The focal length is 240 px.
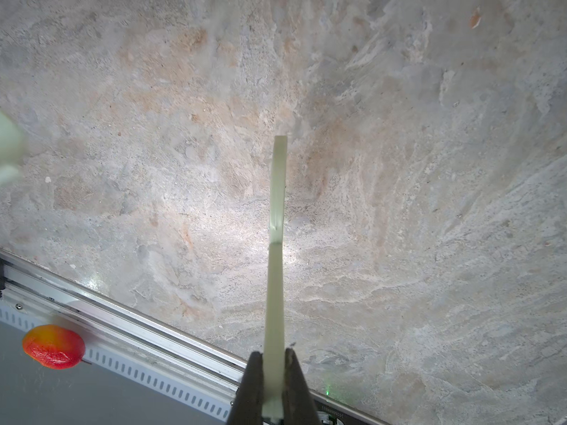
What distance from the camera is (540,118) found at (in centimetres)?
21.9

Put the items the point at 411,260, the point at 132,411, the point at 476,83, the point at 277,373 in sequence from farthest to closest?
the point at 132,411 > the point at 411,260 > the point at 476,83 > the point at 277,373

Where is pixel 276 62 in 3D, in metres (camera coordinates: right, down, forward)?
(-0.008, -0.123, 0.221)

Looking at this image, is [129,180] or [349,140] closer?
[349,140]

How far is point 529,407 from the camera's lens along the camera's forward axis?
303 mm

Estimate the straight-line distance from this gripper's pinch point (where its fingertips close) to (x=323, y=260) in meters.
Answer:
0.188

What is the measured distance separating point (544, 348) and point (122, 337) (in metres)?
0.533

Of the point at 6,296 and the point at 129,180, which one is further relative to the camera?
the point at 6,296

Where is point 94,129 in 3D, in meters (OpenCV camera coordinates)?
(-0.204, -0.083, 0.249)

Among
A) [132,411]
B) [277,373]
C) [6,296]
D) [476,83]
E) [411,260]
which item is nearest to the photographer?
[277,373]

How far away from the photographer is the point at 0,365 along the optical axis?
0.371 meters

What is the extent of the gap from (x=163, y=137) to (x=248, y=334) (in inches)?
9.74

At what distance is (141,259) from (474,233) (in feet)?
1.225

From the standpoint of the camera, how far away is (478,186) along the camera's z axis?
23.7 centimetres

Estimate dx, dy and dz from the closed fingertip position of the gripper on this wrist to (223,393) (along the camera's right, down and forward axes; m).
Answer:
(-0.084, 0.200, 0.249)

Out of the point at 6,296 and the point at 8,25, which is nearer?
the point at 8,25

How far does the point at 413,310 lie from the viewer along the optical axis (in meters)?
0.278

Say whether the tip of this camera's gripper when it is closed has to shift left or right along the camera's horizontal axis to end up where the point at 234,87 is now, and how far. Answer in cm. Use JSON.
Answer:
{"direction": "left", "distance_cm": 3.9}

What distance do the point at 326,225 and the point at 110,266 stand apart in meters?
0.282

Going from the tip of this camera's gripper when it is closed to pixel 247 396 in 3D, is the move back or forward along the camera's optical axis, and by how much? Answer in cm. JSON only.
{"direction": "back", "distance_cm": 2.4}

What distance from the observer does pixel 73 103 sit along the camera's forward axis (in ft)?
0.796

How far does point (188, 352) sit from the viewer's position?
32.5 centimetres

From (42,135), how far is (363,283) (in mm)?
394

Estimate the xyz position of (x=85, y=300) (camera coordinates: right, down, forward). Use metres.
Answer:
(-0.285, 0.118, 0.315)

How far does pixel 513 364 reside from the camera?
0.287 meters

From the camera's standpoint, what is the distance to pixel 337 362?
309 millimetres
